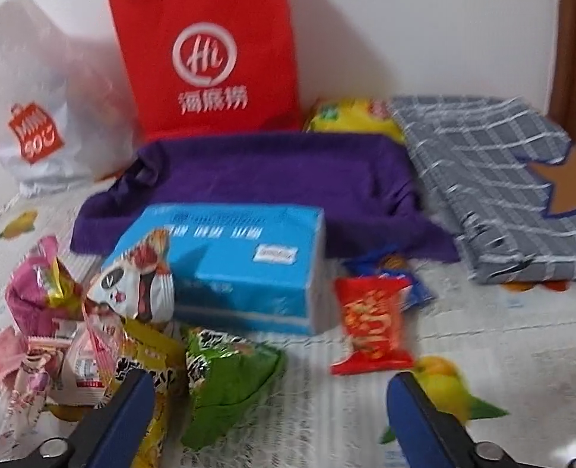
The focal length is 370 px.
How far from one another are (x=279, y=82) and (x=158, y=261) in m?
0.32

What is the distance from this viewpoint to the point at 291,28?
391 mm

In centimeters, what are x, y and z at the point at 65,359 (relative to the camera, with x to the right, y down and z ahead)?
(-16.2, 8.8, 21.9)

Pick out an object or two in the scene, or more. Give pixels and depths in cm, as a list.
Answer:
- red snack packet (373, 326): 22.7 cm
- blue tissue pack (239, 261): 23.5 cm
- fruit-print cloth (530, 380): 19.8 cm

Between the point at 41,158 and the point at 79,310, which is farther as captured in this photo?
the point at 41,158

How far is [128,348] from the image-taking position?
0.585 ft

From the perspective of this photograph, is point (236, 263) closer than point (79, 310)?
Yes

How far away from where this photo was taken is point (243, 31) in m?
0.40

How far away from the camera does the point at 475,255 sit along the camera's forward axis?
0.883ft

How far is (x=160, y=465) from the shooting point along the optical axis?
6.75 inches

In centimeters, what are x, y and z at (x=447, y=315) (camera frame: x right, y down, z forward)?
(12.2, 5.9, 25.5)

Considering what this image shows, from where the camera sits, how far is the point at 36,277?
9.53 inches

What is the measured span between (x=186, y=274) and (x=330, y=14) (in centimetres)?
45.1

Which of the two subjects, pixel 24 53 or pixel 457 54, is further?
pixel 457 54

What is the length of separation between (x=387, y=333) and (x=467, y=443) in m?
0.15

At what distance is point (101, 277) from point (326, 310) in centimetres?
16.1

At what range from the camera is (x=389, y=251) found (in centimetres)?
29.5

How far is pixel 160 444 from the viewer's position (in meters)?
0.17
